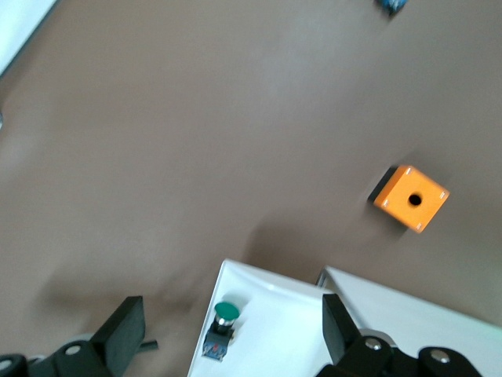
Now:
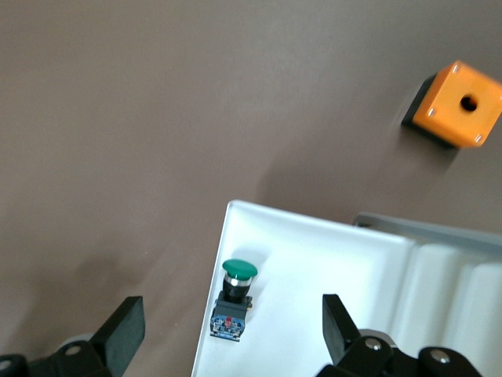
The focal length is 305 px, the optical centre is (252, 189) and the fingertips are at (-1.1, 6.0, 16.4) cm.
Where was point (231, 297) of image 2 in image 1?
[218, 332]
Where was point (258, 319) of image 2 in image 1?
[237, 345]
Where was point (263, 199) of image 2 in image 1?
[251, 247]
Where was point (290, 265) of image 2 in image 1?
[264, 307]
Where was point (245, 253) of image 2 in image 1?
[232, 297]
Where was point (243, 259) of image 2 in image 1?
[230, 302]
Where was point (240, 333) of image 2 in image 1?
[223, 355]
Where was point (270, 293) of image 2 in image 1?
[247, 327]
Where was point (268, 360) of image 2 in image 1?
[242, 374]
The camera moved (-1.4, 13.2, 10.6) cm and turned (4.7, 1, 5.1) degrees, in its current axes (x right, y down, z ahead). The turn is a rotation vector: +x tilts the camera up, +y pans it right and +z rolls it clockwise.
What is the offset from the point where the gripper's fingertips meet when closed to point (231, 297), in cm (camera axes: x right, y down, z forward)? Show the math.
Same point in image 1: (218, 332)
Lens distortion: small
Without the rotation = (218, 332) rotated by (-4.7, -1, -5.1) degrees = (226, 367)
Parallax in y = 367 - 297 = 70 px
Pixels from centre = 367 - 189 = 178 px
Depth = (focal length * move down - pixels from centre * move ahead) / parallax = (305 * 13.2 - 178 * 10.6) / 70 = (4026 - 1886.8) / 70 = 2139.2 / 70 = 30.6 cm
Right of the camera = (x - centre x) * depth / focal length = (231 - 252) * 30.6 / 305 = -2.1 cm
Down from the camera = (y - centre y) * depth / focal length = (297 - 189) * 30.6 / 305 = 10.8 cm
Offset = (right, down, depth) - fingertips = (-2.1, 10.8, 30.6) - (-1.1, 6.0, 16.4) = (-1.0, 4.8, 14.2) cm
Would closing now pinch that exact spot? no
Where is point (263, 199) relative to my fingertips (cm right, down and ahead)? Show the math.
Same point in image 1: (251, 247)
Lens distortion: small
Without the rotation = (251, 247) rotated by (-4.7, -1, -5.1) degrees = (252, 273)
Parallax in y = 273 - 199 = 74 px
Pixels from centre = 273 - 189 = 84 px
Depth = (focal length * move down - pixels from centre * move ahead) / parallax = (305 * 13.2 - 84 * 10.6) / 74 = (4026 - 890.4) / 74 = 3135.6 / 74 = 42.4 cm
Right of the camera ~ 1.4 cm
Down from the camera ~ 1.3 cm
Offset = (right, down, depth) - fingertips = (1.4, 1.3, 42.4) - (-1.1, 6.0, 16.4) = (2.5, -4.7, 26.0) cm
Would closing now pinch that exact spot? no
